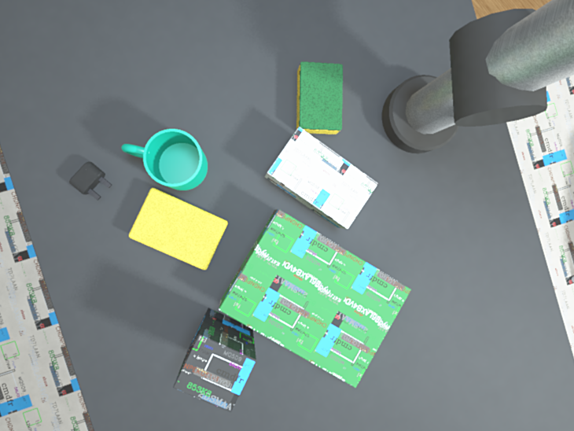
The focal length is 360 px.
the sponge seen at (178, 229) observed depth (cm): 48.9
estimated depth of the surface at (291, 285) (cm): 47.4
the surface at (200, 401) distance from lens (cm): 51.8
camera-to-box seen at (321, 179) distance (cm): 48.4
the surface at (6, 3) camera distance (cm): 48.3
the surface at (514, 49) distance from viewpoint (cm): 31.9
